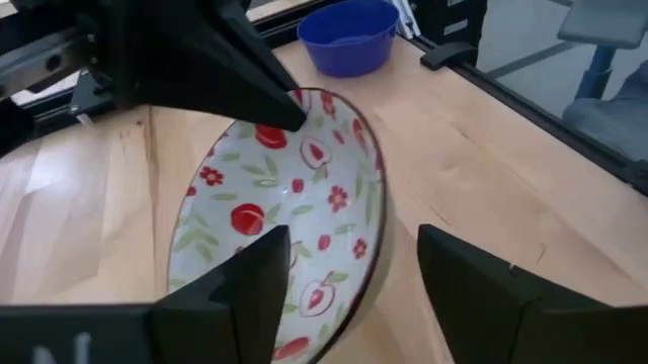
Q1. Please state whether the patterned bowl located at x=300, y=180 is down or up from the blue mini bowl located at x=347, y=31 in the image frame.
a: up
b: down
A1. b

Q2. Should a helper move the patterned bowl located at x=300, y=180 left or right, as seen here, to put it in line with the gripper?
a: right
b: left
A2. a

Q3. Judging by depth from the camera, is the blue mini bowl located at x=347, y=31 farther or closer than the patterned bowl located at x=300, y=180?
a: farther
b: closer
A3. a

